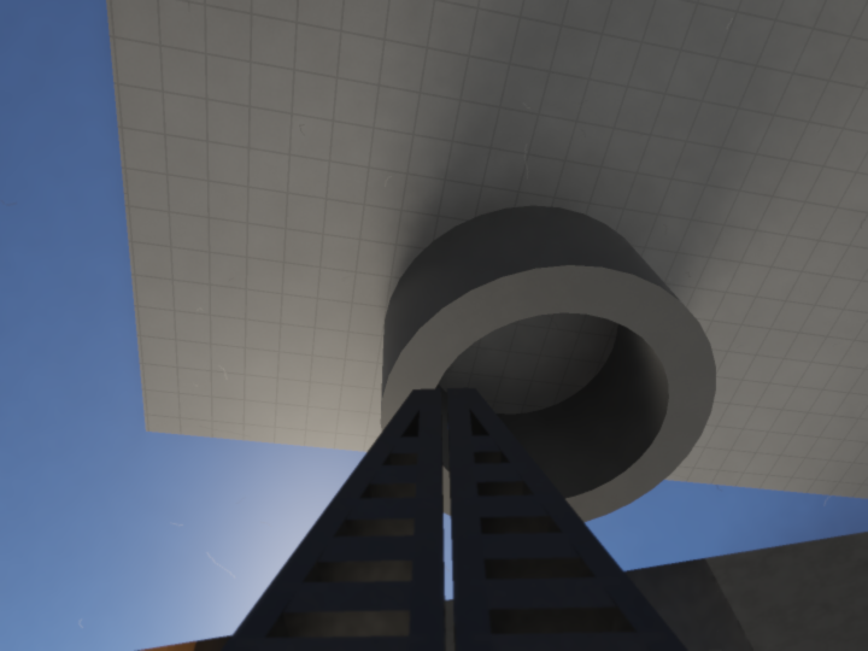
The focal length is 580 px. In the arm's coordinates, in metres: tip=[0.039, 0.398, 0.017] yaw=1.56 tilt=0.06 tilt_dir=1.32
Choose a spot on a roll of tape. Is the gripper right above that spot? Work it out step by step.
Roll of tape: at (547, 275)
Where the gripper would land: (420, 202)
Offset right in the picture ~ 0.033 m
Offset up in the picture ~ -0.006 m
Picture right, in the arm's axes = (cos(yaw), sin(yaw)) = (cos(1.56), sin(1.56)) = (0.011, 1.000)
Picture up, in the arm's axes = (-sin(yaw), cos(yaw)) = (-1.000, 0.011)
Move = offset right * picture right + offset up * picture up = 0.033 * (0.011, 1.000) + (-0.006) * (-1.000, 0.011) = (0.006, 0.033) m
Target = tip + move = (0.039, 0.398) + (0.006, 0.033) = (0.045, 0.431) m
Distance to move = sqrt(0.006**2 + 0.033**2) = 0.034 m
Lined up (within 0.02 m)? 0.034 >= 0.02, so no
